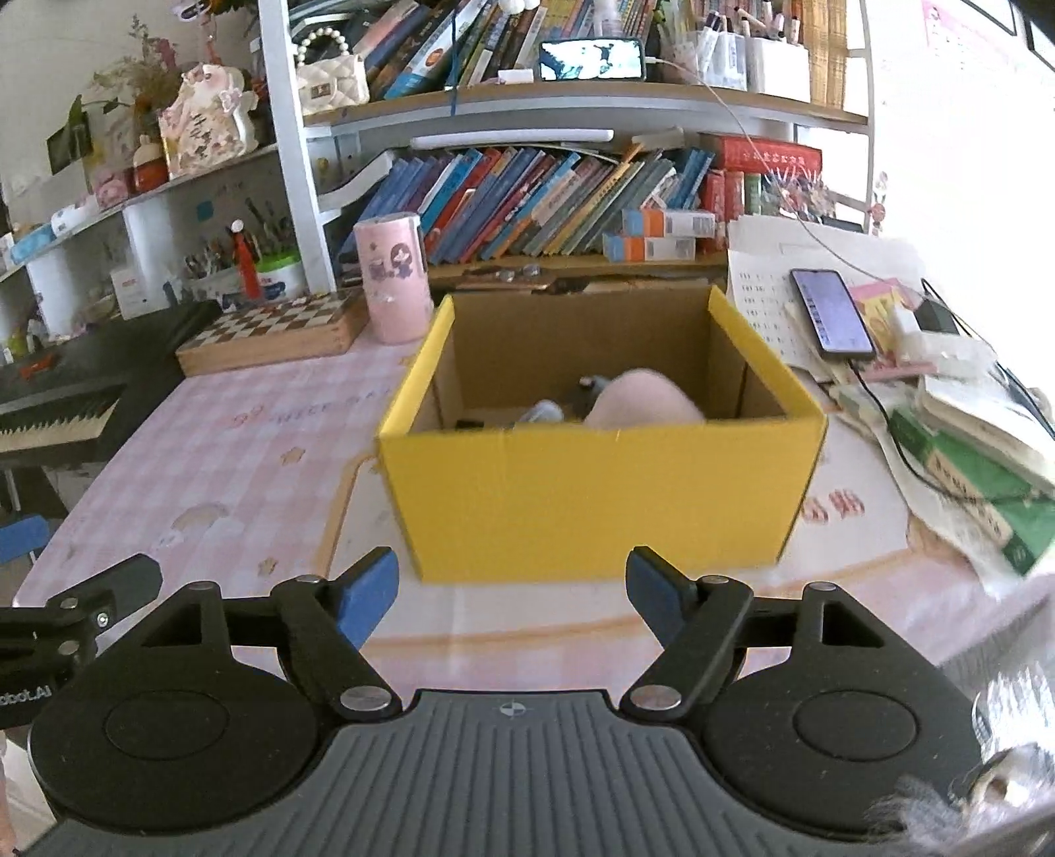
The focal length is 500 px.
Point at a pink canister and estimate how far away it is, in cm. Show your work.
Pixel: (392, 280)
Opposite edges: (362, 284), (427, 272)
Span in the image = sqrt((427 - 362)^2 + (284 - 272)^2) = 66 px
Physical span: about 8.4 cm
Depth = focal length * physical span / span in the image = 500 * 8.4 / 66 = 63.6 cm
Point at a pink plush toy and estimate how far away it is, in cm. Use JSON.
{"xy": [643, 399], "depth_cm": 32.7}
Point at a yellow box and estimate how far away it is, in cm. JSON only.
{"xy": [603, 491], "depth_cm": 25.4}
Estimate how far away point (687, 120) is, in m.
0.726
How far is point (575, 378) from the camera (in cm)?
45.4
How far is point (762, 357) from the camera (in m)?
0.299
